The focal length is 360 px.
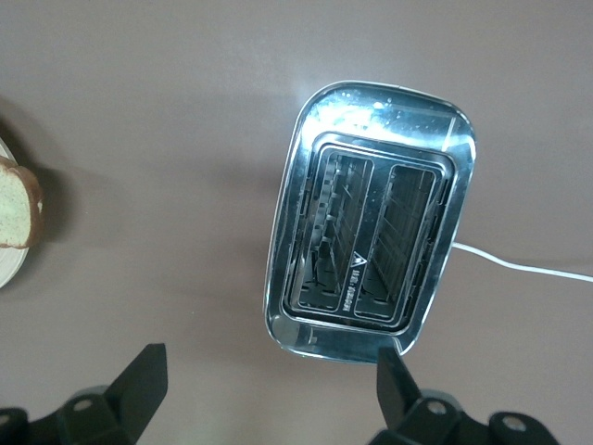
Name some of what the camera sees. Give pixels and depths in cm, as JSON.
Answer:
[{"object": "bread", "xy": [18, 204], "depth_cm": 42.4}]

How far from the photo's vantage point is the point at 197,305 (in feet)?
1.718

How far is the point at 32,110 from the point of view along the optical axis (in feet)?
1.483

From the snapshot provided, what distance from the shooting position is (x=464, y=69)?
436 mm

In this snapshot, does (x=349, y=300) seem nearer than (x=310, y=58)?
Yes

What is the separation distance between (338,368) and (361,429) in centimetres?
12.7

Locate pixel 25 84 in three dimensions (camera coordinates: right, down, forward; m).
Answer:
(-0.341, -0.174, 0.444)

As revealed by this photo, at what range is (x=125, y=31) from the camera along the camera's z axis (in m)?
0.427

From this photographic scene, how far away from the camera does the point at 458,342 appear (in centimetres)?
53.8

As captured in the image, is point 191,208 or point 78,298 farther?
point 78,298

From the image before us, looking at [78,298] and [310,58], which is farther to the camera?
[78,298]

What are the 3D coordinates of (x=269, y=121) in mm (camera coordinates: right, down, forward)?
(-38, -129, 454)

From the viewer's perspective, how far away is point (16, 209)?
1.400 feet

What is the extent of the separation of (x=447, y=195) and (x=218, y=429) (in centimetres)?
53.1

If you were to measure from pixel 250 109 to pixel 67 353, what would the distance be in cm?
46.3

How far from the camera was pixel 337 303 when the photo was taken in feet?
1.076

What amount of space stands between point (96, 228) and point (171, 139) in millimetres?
167

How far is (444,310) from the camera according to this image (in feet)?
1.719
